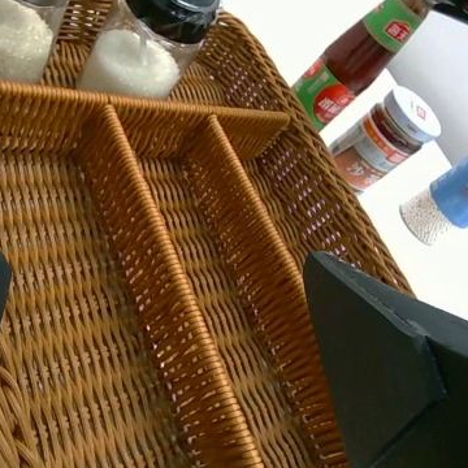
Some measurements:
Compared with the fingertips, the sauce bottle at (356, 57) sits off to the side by 16.3 cm to the right.
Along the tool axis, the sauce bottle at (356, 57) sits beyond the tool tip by 28.8 cm.
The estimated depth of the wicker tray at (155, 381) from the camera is 27.1 cm.
